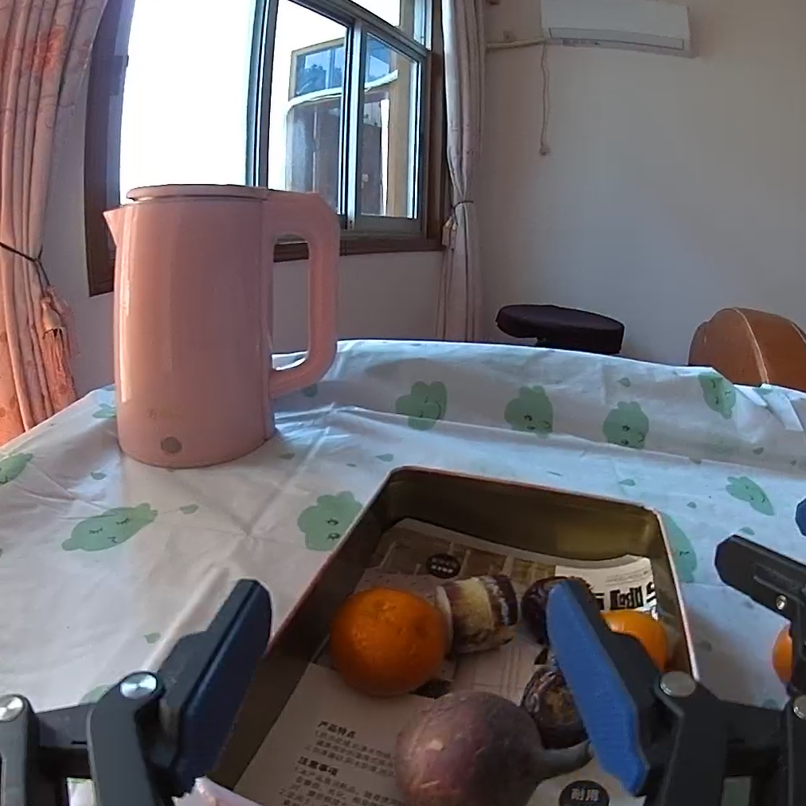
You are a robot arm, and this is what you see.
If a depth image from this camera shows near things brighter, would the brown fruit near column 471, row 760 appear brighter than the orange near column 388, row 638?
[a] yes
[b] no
a
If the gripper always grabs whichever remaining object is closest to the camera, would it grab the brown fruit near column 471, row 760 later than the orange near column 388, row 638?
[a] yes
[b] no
b
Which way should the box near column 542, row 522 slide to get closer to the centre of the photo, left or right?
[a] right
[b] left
b
